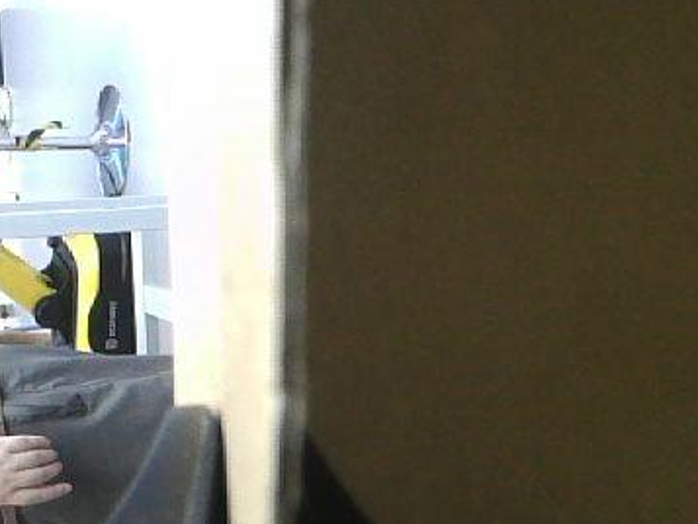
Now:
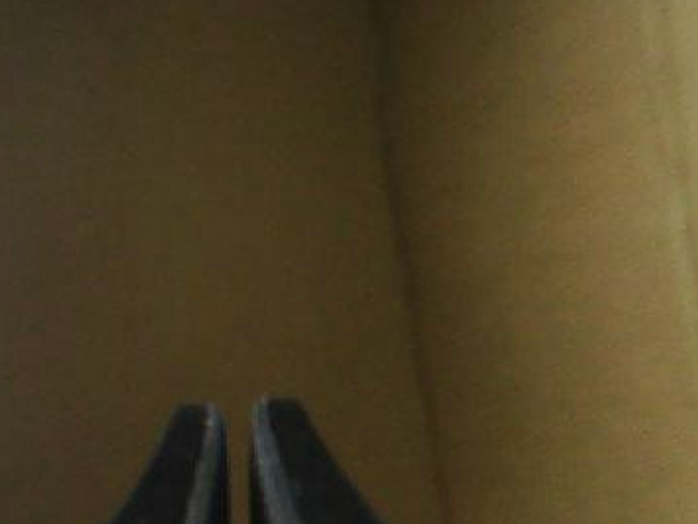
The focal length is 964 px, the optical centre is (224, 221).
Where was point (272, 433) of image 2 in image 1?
on the gripper
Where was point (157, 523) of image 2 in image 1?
on the gripper
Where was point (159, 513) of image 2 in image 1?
on the gripper
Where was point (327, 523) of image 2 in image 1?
on the gripper
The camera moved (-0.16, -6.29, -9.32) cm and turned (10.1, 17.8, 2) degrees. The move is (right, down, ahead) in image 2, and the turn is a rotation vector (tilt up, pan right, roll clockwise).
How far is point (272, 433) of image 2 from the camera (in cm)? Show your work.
Match in image 1: it moves with the camera, so can't triangulate
Depth ≈ 10.6 cm
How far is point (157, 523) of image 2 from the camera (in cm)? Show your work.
Match in image 1: it moves with the camera, so can't triangulate
Depth ≈ 8.8 cm
